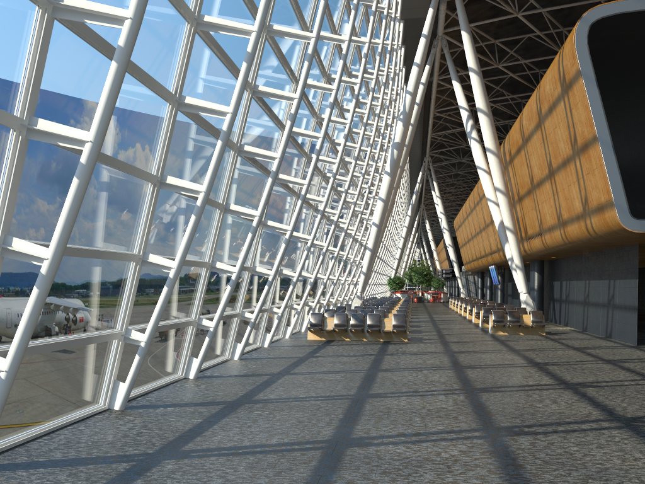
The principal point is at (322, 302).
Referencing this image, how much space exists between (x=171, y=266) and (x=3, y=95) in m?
3.22

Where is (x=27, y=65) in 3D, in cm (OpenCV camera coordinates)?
(-267, -214, 502)

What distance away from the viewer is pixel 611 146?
1318 centimetres

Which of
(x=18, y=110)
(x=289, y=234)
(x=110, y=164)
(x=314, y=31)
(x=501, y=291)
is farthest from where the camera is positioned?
(x=501, y=291)

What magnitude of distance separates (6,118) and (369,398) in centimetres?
611

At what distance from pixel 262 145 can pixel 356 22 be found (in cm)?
815

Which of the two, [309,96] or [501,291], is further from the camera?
[501,291]

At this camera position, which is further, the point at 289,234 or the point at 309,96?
the point at 309,96

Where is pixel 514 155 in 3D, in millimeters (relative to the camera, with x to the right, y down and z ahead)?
(7552, -5784, 21864)

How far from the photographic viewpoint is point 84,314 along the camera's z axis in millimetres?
6954

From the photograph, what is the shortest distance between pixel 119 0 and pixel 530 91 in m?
46.2

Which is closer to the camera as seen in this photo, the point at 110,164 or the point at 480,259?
the point at 110,164

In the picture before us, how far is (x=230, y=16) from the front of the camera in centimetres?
876

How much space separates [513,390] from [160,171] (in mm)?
6668

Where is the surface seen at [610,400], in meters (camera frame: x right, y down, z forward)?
(4.50, 1.53, 8.67)

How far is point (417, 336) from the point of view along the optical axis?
1927cm

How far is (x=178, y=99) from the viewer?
25.2 ft

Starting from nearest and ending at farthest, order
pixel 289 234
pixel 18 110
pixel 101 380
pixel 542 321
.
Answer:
pixel 18 110
pixel 101 380
pixel 289 234
pixel 542 321

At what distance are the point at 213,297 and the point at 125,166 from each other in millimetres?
4784

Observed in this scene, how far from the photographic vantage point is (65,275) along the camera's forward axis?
251 inches

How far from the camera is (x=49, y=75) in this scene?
17.4 ft

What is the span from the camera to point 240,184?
1113 cm

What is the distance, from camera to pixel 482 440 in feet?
21.1
